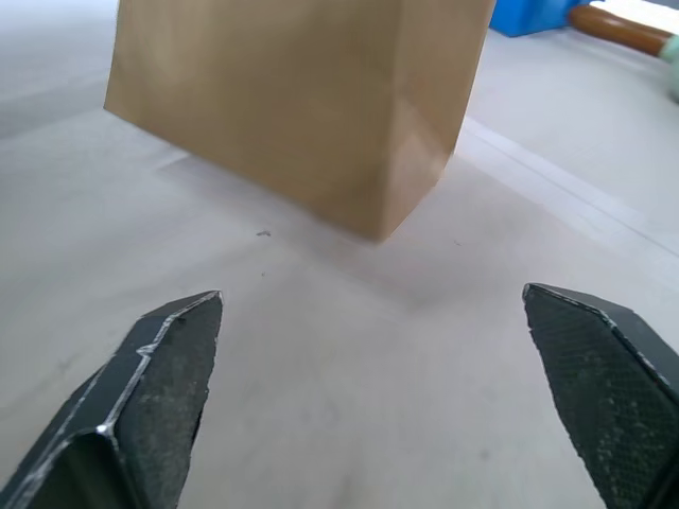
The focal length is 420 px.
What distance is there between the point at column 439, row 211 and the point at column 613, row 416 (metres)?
Approximately 0.191 metres.
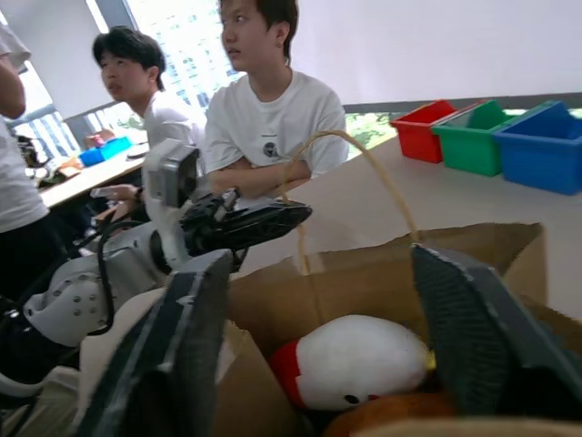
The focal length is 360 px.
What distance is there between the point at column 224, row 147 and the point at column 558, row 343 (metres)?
Approximately 1.002 metres.
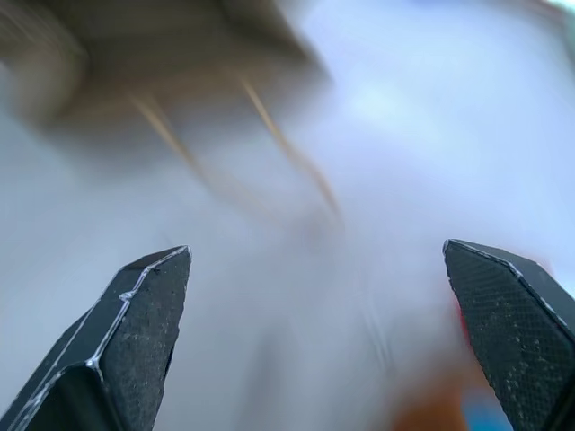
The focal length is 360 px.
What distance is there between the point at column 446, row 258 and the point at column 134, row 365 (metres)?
Approximately 0.086 metres.
